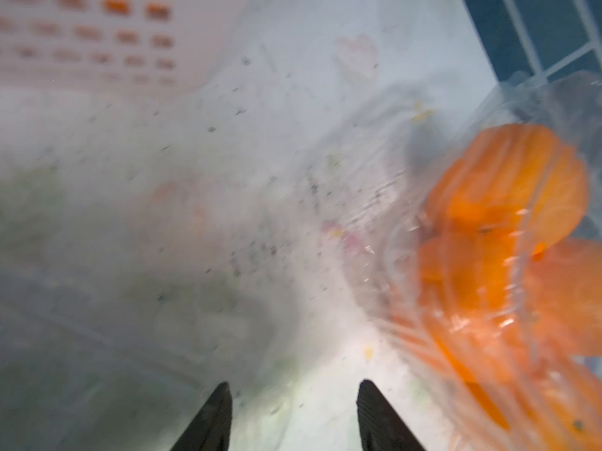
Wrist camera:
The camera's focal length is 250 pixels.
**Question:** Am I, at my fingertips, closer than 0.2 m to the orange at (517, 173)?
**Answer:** Yes

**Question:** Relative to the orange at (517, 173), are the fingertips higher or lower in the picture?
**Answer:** Lower

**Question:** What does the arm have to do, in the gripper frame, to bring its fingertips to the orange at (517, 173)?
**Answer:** Right by 0.109 m, up by 0.060 m and forward by 0.062 m

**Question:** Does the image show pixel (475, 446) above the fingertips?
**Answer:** No

